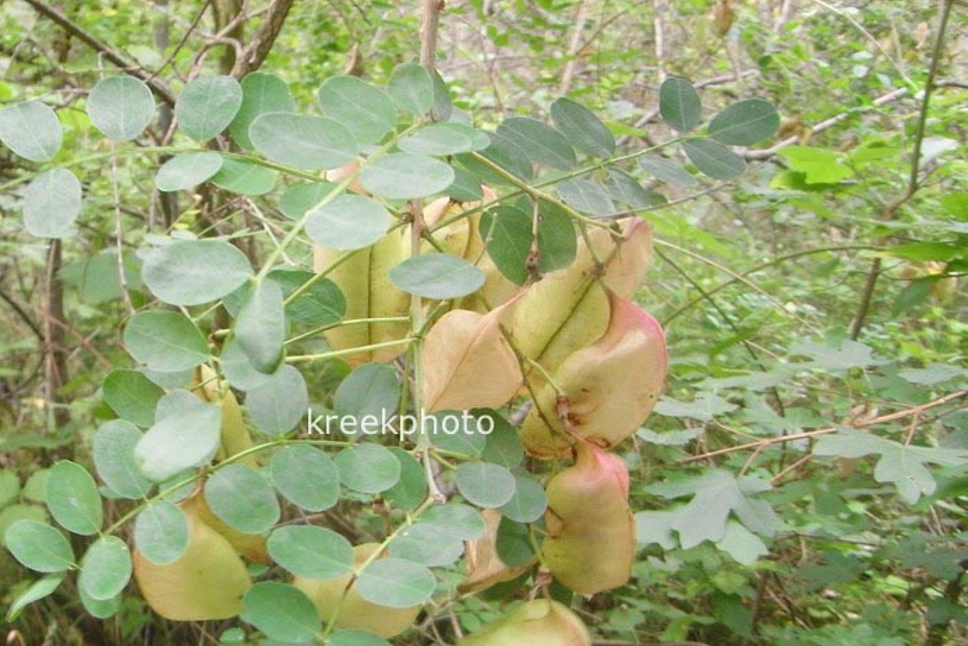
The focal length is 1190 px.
Checking: how far is the pink-tinged seed pod seen at [601, 387] from my camera right now? Roughly is fine.
Answer: The pink-tinged seed pod seen at [601, 387] is at a depth of 378 mm.
For a two-finger grasp, how wide is the pink-tinged seed pod seen at [601, 387]? Roughly is fine.
Answer: The width across the pink-tinged seed pod seen at [601, 387] works out to 32 mm.
